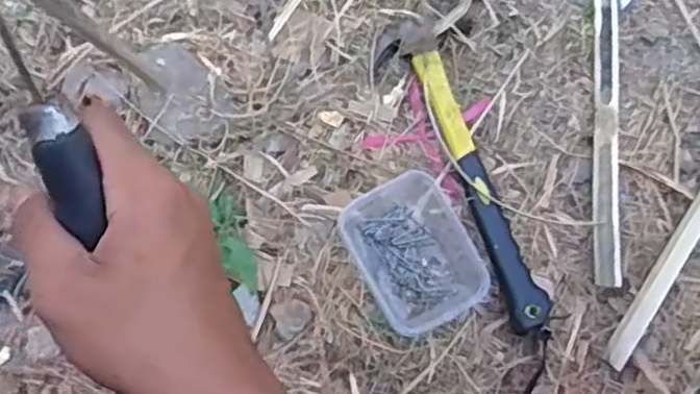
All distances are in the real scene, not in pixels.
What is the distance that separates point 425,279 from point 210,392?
0.315 m

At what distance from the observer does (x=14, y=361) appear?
557 millimetres

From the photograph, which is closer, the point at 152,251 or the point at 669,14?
the point at 152,251

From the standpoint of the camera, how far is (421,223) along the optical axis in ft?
1.893

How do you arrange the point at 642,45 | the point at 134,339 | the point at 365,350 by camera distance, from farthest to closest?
the point at 642,45 → the point at 365,350 → the point at 134,339

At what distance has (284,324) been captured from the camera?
55.8 centimetres

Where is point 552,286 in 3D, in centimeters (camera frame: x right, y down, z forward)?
(15.8, 6.9, 57.2)

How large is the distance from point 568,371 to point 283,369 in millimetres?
218

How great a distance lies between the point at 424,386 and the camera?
21.89 inches

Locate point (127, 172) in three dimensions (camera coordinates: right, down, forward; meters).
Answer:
(-0.085, -0.009, 0.281)

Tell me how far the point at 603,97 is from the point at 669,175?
8.2 centimetres

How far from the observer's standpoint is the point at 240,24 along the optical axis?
1.994ft

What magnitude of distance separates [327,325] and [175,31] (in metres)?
0.274

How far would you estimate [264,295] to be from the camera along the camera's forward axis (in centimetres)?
56.1

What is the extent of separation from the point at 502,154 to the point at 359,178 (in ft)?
0.388

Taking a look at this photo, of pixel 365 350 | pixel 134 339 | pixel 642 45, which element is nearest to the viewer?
pixel 134 339

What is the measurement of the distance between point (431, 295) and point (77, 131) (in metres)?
0.348

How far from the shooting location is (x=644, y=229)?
0.585 metres

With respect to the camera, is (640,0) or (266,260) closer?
(266,260)

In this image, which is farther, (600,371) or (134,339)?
(600,371)

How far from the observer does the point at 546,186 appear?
1.933 feet

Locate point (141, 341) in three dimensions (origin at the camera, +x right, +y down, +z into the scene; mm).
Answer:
(-76, 52, 267)

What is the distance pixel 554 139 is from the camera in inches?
23.73
